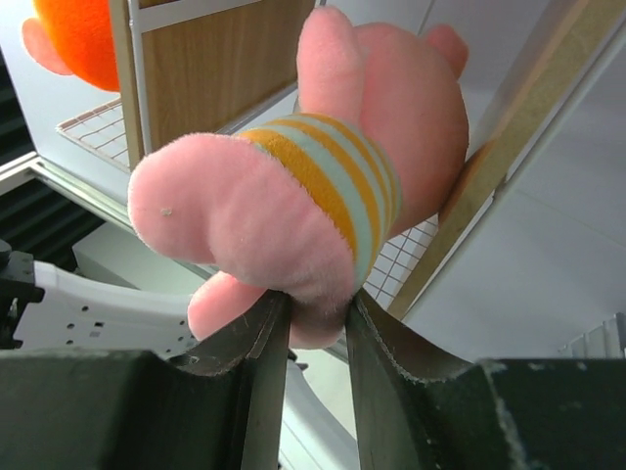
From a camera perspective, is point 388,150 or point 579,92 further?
point 388,150

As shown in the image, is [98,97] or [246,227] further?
[98,97]

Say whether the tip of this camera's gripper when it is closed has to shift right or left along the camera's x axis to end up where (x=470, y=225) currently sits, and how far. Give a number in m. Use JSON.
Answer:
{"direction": "right", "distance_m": 0.061}

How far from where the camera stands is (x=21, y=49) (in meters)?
0.565

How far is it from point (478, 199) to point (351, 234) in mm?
53

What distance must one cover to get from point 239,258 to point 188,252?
1.6 centimetres

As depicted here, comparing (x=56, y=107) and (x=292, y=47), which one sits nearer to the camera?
(x=292, y=47)

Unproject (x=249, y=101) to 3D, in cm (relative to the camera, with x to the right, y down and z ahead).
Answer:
(-5.5, -10.8, 29.8)

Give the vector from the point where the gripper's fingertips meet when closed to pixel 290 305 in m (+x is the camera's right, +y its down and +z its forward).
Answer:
(-0.009, 0.004, -0.020)

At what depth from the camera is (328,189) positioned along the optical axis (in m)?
0.112

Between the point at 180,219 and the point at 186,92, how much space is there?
0.145m

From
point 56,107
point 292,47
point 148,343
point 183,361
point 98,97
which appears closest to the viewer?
point 183,361

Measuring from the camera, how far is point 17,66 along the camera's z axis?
23.25 inches

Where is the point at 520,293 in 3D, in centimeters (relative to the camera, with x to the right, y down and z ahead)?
(23.5, 6.1, 44.8)

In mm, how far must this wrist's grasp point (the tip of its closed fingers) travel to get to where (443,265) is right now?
58

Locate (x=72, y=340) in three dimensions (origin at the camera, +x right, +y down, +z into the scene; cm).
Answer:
(-21.7, 8.7, 33.4)

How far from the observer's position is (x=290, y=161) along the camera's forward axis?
0.108m

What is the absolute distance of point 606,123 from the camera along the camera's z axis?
0.298 meters

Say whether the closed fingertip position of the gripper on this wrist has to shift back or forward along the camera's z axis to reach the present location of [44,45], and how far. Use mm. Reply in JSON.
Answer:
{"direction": "forward", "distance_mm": 49}

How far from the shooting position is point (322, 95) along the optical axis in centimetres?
13.8

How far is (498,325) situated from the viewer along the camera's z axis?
499 millimetres

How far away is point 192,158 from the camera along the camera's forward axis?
10.4cm

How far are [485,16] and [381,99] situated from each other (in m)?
0.204

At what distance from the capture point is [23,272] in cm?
30.8

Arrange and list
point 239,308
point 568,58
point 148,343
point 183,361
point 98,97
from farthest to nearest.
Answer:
point 98,97 → point 148,343 → point 239,308 → point 568,58 → point 183,361

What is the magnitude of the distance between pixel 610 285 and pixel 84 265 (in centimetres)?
242.1

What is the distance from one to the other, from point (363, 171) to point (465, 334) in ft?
1.571
